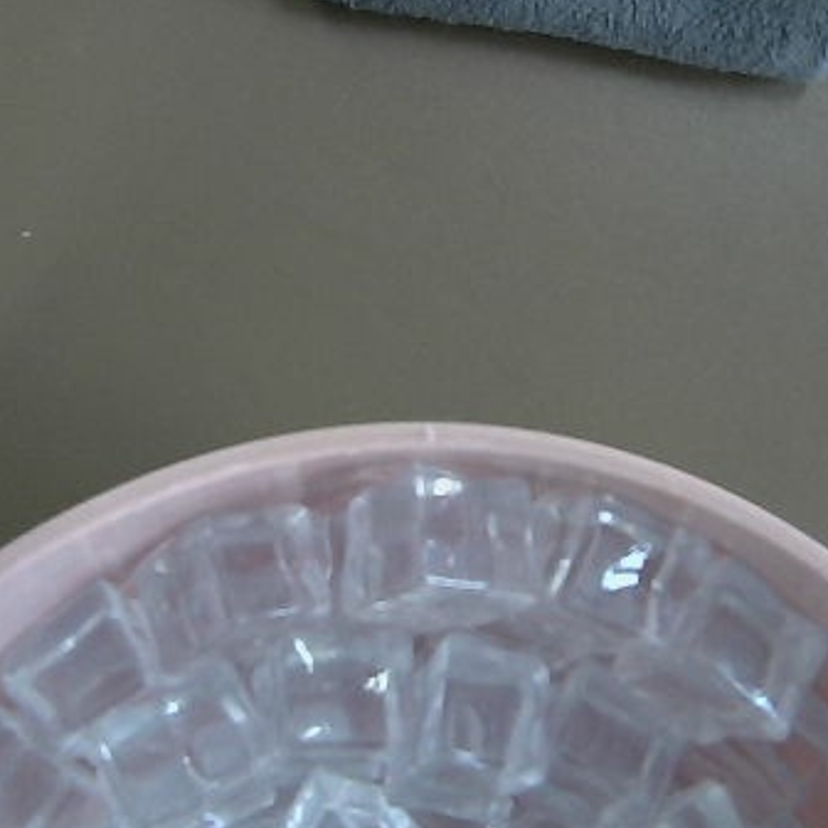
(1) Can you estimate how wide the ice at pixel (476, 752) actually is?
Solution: 2.3 centimeters
